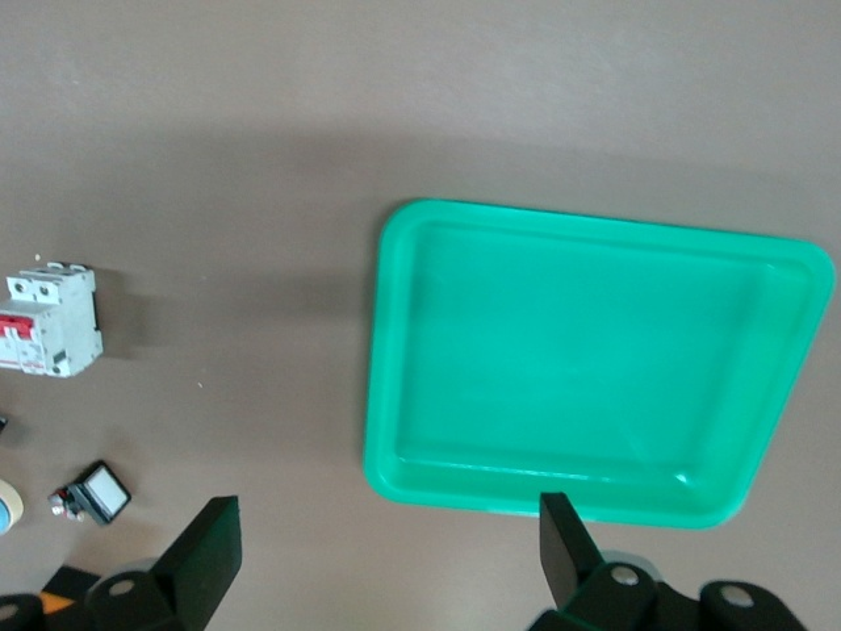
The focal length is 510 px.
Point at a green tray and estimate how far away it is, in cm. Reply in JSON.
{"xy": [609, 362], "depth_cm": 42.1}
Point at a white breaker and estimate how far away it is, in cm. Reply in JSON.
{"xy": [50, 335], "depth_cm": 36.0}
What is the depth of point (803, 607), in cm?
51.7
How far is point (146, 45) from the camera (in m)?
0.341
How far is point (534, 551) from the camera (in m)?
0.495
